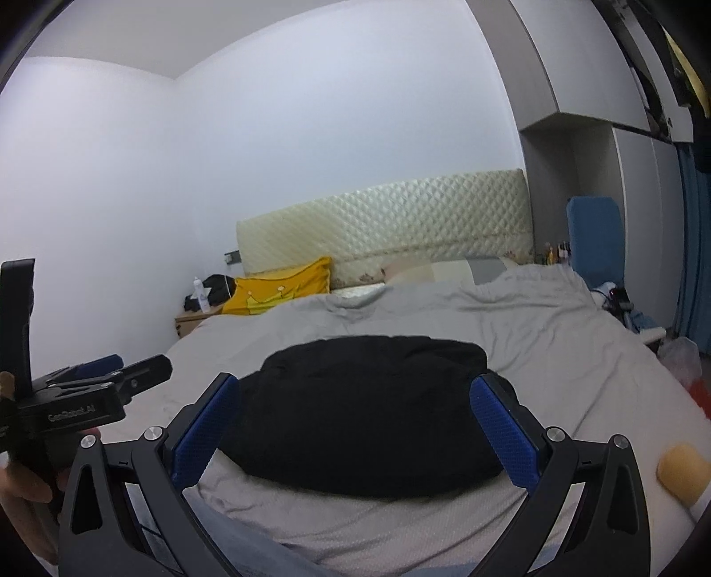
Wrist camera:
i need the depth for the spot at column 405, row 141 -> 1283mm
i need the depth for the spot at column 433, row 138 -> 1248mm
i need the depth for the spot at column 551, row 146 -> 1032mm
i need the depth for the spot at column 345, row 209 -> 1392mm
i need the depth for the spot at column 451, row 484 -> 274mm
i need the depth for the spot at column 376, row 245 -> 1408mm
